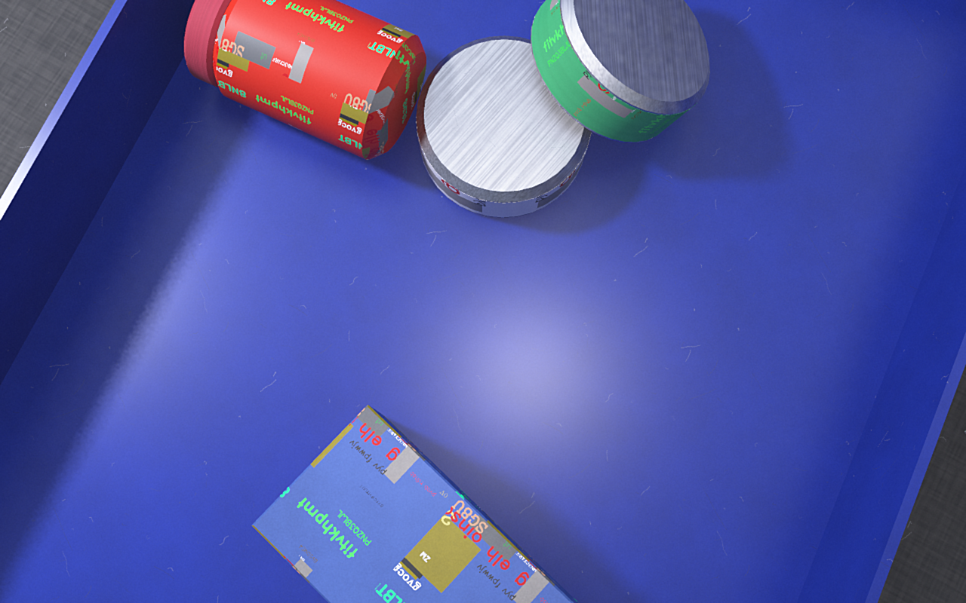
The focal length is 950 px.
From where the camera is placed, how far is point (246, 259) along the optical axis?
47.8 cm

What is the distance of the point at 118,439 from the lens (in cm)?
46.1

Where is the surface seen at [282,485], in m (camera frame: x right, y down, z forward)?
(-0.096, 0.088, 0.457)

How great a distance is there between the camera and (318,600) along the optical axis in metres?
0.448

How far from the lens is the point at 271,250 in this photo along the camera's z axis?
1.571 feet

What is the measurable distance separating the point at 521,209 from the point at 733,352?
0.415 ft

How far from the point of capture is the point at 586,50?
420 millimetres

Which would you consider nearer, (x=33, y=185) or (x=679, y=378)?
(x=33, y=185)

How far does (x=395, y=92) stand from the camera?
1.436ft

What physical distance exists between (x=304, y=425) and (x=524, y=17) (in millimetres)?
240

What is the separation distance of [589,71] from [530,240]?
0.095 m

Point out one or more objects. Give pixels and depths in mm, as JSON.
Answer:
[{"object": "can", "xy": [621, 63], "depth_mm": 426}]

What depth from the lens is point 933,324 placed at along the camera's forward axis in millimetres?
436

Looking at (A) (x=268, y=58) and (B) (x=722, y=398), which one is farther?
(B) (x=722, y=398)

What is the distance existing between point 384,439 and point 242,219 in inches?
6.19

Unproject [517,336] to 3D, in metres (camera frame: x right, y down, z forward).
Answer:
(0.017, 0.017, 0.471)

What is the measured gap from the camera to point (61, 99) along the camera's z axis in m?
0.417

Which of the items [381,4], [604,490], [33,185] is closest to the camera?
[33,185]
